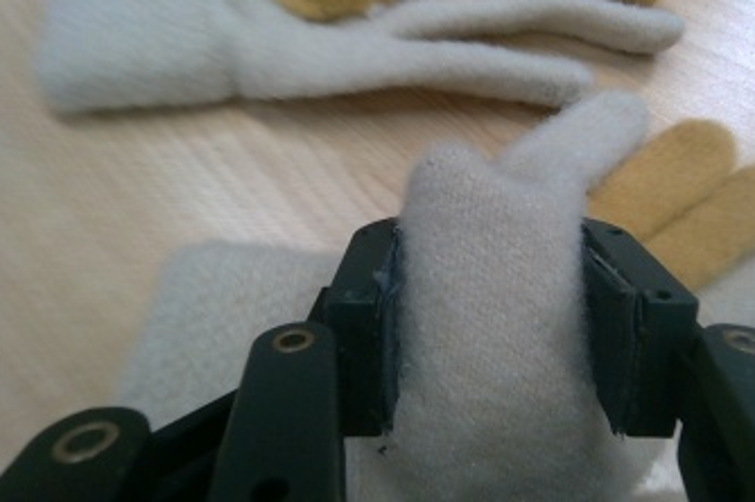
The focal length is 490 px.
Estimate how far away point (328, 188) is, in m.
0.139
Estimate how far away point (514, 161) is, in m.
0.111
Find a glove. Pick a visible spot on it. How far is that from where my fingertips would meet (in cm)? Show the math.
Where the fingertips would meet: pixel (483, 258), depth ≈ 11.2 cm
Glove: pixel (170, 32), depth ≈ 13.6 cm
Ahead = object depth − fingertip depth = 13.6 − 11.2 = 2.4 cm
Right of the fingertips ≈ -8.5 cm
Down from the fingertips ≈ -6.1 cm
Distance = √(ahead² + right² + down²) = √(2.4² + (-8.5)² + (-6.1)²) = 10.7 cm
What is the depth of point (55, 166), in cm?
13.6
